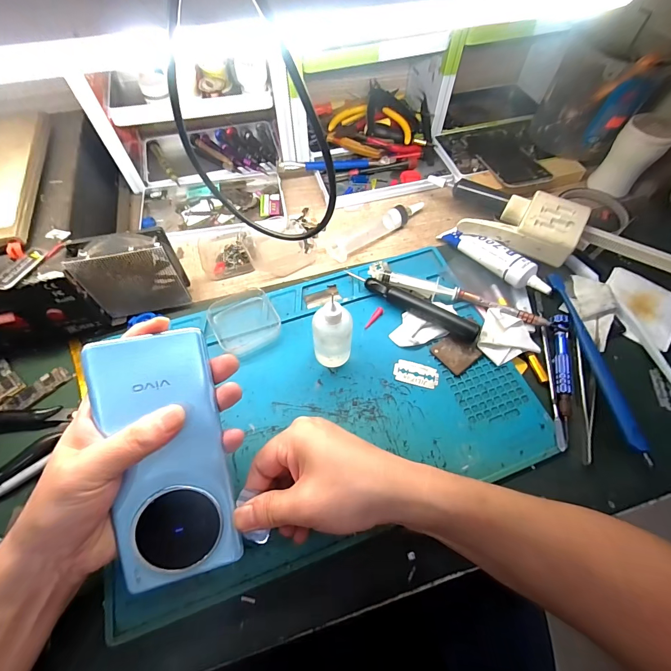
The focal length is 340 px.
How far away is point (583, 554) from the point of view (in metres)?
0.209

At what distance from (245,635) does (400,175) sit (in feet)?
1.715

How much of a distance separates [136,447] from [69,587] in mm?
100

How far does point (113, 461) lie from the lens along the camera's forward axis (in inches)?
7.87

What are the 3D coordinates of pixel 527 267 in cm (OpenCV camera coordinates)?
(19.9, -7.0, 35.5)

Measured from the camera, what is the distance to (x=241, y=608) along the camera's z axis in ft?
0.805

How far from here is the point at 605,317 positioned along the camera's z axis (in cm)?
35.8

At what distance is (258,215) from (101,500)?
1.125 ft

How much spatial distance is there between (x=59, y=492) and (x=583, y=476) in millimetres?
376

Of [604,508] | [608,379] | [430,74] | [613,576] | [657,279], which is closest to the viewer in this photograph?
[613,576]

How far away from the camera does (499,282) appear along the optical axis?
1.244ft

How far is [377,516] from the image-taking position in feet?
0.692

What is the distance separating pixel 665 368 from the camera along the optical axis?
33.2 centimetres

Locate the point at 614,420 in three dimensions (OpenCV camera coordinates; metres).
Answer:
(0.242, 0.074, 0.297)

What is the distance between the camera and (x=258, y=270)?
0.396 m

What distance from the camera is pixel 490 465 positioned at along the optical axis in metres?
0.291

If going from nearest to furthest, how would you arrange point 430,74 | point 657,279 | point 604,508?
1. point 604,508
2. point 657,279
3. point 430,74

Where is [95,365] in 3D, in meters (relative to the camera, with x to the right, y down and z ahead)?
(-0.154, 0.019, 0.219)

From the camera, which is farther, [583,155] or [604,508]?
[583,155]

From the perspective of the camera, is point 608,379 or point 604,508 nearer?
point 604,508

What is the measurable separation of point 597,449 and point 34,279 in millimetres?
492

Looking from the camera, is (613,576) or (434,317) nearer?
(613,576)

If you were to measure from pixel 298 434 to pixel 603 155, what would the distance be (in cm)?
53.8
